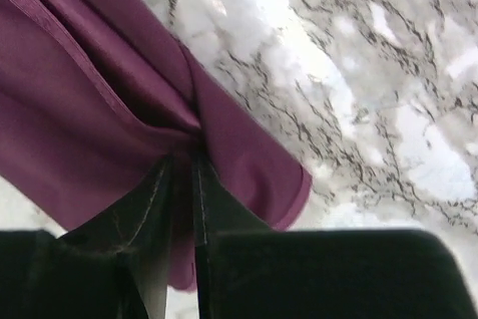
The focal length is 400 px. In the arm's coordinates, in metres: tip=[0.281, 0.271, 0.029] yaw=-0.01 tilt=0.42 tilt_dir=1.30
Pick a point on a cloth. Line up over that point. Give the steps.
Cloth: at (17, 42)
Where the gripper would land: (182, 162)
Gap right in the image ≈ -0.053 m
Gap up in the image ≈ 0.046 m
Image right, in the arm's axes = (cos(yaw), sin(yaw)) = (cos(-0.01), sin(-0.01)) = (1.000, -0.010)
Image up, in the arm's axes = (-sin(yaw), cos(yaw)) = (0.010, 1.000)
Move = gap right × image right + gap up × image up = -0.053 × (1.000, -0.010) + 0.046 × (0.010, 1.000) = (-0.053, 0.047) m
Target = tip + move = (0.281, 0.271) + (-0.053, 0.047) = (0.228, 0.318) m
Length of the move = √((-0.053)² + 0.047²) = 0.071 m
Lined up before the move (within 0.02 m)? 0.071 ≥ 0.02, so no
